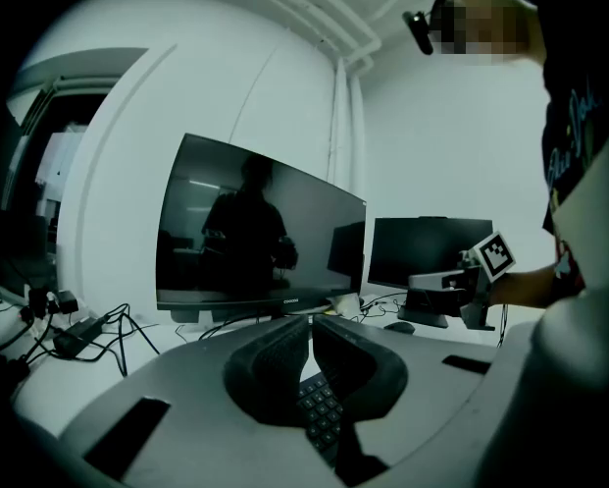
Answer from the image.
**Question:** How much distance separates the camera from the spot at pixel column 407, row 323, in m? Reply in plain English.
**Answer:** The distance from the camera to the spot at pixel column 407, row 323 is 0.413 metres.

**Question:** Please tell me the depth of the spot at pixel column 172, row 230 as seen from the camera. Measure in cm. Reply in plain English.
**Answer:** The camera is separated from the spot at pixel column 172, row 230 by 22.8 centimetres.

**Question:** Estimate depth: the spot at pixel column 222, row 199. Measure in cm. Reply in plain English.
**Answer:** In this image, the depth of the spot at pixel column 222, row 199 is roughly 28.1 centimetres.

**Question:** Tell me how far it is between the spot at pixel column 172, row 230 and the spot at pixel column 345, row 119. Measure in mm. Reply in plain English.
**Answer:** The spot at pixel column 172, row 230 and the spot at pixel column 345, row 119 sit about 1089 millimetres from each other.

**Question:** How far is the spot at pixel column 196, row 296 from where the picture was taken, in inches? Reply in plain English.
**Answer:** The distance from the camera to the spot at pixel column 196, row 296 is 10.0 inches.

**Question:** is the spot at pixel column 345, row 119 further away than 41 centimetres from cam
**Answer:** yes

